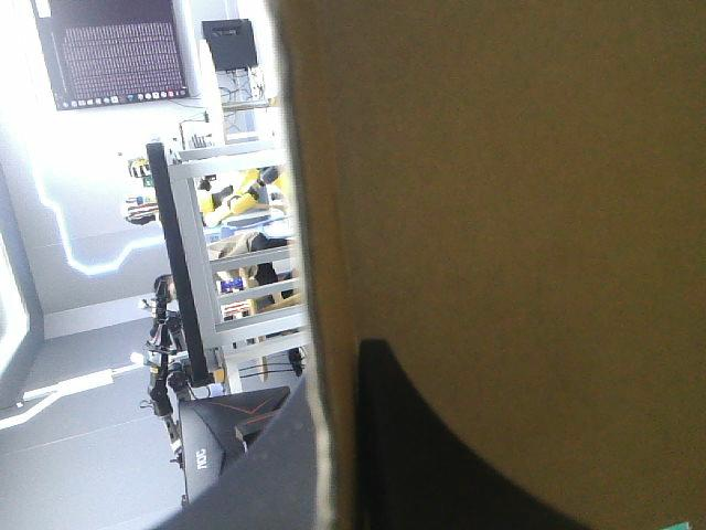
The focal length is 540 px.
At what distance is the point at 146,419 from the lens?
134.62 inches

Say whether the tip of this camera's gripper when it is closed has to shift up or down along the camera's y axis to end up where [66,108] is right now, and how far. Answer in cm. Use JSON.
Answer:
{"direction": "up", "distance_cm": 107.7}

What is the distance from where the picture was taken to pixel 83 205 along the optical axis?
450.9 cm

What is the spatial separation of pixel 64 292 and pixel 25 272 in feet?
1.05

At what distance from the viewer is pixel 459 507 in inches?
2.41

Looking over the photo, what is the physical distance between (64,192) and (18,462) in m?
2.12

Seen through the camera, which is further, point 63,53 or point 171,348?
point 63,53

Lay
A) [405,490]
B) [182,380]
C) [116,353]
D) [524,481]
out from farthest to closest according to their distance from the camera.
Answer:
[116,353]
[182,380]
[524,481]
[405,490]

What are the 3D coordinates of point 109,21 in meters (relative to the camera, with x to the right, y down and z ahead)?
(-1.976, -1.793, 4.563)

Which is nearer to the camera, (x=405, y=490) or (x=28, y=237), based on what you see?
(x=405, y=490)

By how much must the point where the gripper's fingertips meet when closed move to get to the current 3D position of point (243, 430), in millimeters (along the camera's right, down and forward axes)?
(-286, 488, 1361)

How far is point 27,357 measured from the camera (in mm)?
3986

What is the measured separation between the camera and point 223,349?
6.123 ft

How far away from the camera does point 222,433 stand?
5.063 ft

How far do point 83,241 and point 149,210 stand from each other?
7.572 feet

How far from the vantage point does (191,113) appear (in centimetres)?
482.4

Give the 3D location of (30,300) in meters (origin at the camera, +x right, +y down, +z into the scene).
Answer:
(-2.495, 0.494, 4.322)

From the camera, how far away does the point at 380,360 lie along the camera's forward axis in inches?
4.11

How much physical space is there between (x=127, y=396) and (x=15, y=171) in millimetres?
2063

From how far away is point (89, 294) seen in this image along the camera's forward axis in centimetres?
455.6

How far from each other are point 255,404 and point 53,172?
356.2cm

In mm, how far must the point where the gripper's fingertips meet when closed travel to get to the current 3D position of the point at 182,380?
1884

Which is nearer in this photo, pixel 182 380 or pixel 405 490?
pixel 405 490

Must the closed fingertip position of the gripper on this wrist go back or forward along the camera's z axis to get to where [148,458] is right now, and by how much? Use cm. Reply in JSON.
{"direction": "forward", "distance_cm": 302.2}

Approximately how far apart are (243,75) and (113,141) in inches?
53.32

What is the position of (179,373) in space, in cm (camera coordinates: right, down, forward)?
(-57.4, 46.1, 185.9)

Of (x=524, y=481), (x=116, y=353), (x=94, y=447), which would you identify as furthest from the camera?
(x=116, y=353)
